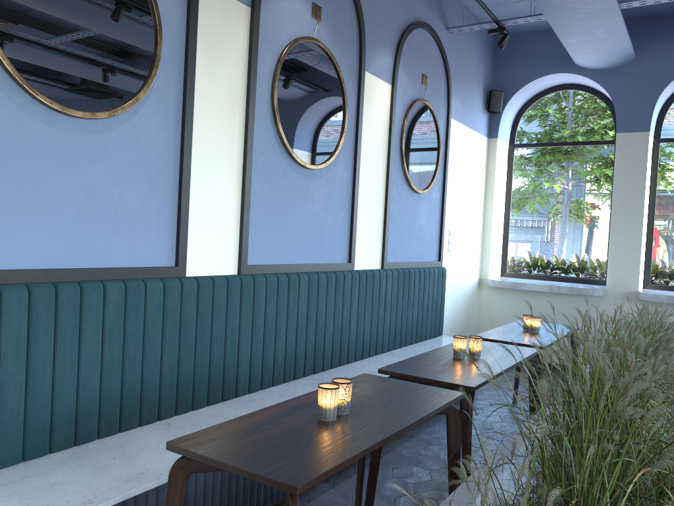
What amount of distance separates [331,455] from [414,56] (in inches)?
167

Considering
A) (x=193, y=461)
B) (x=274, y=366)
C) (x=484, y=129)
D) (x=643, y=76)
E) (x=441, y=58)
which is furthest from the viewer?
(x=484, y=129)

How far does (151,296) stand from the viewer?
109 inches

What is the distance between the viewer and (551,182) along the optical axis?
23.4 ft

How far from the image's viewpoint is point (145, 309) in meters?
2.75

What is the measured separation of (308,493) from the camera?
3178 millimetres

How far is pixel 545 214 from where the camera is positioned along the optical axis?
283 inches

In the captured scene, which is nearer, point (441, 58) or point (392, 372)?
point (392, 372)

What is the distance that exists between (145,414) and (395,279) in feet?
8.70

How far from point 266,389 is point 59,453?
137cm

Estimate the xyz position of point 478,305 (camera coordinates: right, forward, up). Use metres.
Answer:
(1.72, 7.10, -0.64)

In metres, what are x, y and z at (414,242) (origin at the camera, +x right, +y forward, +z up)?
(0.73, 5.44, 0.10)

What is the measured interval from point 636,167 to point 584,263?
130 centimetres

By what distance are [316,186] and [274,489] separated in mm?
1990

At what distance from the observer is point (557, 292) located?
20.8 ft

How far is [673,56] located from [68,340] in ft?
20.7

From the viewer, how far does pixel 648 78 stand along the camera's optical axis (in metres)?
6.15

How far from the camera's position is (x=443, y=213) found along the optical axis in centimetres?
593

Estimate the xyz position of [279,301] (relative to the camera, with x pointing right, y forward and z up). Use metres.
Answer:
(-0.36, 3.61, -0.30)

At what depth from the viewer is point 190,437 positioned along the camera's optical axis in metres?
1.81

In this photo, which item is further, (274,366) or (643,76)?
(643,76)

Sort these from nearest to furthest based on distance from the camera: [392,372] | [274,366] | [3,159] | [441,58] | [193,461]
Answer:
[193,461]
[3,159]
[392,372]
[274,366]
[441,58]

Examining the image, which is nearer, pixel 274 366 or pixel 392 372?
pixel 392 372
